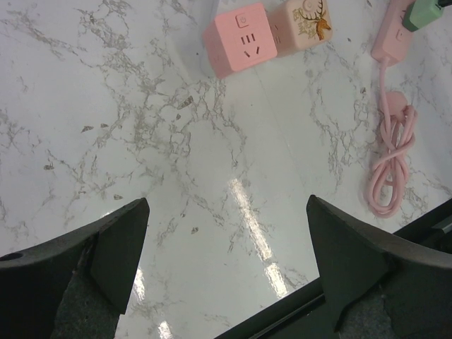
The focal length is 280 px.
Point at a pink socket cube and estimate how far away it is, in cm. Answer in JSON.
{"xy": [237, 38], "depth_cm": 29.1}
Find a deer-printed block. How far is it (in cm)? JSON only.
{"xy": [300, 22], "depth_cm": 31.2}
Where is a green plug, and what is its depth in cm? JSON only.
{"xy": [422, 12], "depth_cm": 40.3}
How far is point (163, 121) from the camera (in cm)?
35.9
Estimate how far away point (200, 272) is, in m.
0.358
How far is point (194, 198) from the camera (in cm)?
36.2
